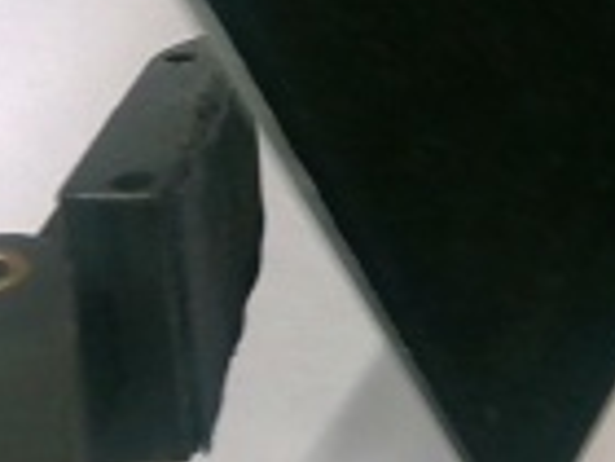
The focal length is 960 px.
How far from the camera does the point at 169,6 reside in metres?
0.17

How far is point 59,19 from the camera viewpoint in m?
0.17

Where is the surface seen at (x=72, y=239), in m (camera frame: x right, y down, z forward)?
(-0.017, 0.000, 0.074)

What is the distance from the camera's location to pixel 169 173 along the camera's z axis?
0.247ft

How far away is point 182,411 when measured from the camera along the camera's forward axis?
78 mm

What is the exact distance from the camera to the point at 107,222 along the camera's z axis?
73 millimetres

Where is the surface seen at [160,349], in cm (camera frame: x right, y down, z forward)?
(-1.1, 0.9, 7.6)

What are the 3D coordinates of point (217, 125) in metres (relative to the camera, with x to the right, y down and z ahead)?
(-0.007, -0.009, 0.083)

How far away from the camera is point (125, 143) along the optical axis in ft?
0.27

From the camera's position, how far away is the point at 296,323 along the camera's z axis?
0.463 feet

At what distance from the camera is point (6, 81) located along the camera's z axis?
162mm

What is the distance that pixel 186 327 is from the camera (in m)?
0.08
